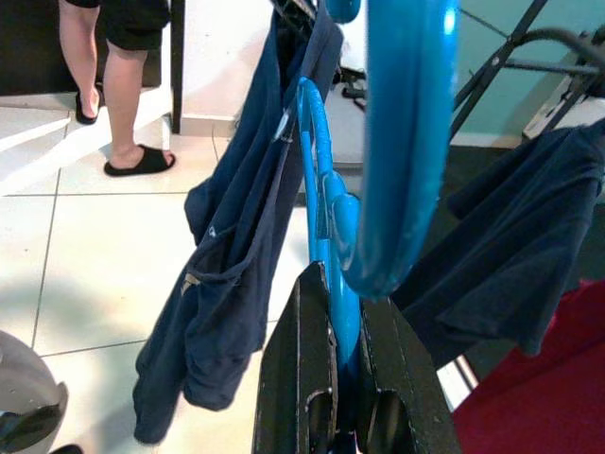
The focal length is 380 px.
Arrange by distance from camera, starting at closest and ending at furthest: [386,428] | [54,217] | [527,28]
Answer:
[386,428] < [527,28] < [54,217]

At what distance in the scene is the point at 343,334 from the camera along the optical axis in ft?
0.241

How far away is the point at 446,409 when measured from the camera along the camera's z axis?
0.211 feet

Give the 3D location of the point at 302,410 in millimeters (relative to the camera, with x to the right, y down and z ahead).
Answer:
(1, 29, 62)

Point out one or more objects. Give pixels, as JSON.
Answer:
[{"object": "hanger", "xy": [326, 189]}, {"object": "garment", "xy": [237, 235]}]

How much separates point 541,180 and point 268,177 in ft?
1.503

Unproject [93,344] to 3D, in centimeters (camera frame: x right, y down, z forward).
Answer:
(-46.7, 27.5, 89.8)

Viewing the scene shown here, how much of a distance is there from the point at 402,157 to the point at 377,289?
1.9 centimetres

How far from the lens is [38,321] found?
926 millimetres

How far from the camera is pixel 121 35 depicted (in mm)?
935

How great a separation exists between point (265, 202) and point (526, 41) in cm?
52.5

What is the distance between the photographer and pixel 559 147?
1.827 ft

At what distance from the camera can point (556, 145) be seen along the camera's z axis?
1.865ft

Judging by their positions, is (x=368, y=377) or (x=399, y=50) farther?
(x=368, y=377)

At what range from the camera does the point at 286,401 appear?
6.4 centimetres

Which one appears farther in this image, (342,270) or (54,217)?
(54,217)

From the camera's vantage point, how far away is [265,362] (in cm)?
7.4

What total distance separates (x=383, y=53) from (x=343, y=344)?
0.050 m
